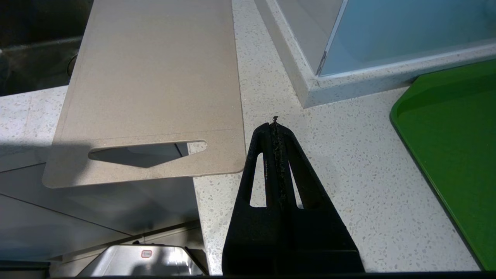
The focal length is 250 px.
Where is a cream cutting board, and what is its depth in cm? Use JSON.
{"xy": [154, 90], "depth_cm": 37.1}
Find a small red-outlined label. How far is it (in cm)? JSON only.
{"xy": [147, 252], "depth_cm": 83.2}
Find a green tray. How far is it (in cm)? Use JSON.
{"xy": [443, 111], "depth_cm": 37.1}
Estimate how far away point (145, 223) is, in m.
0.884
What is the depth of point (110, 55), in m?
0.402
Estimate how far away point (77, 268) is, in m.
1.073
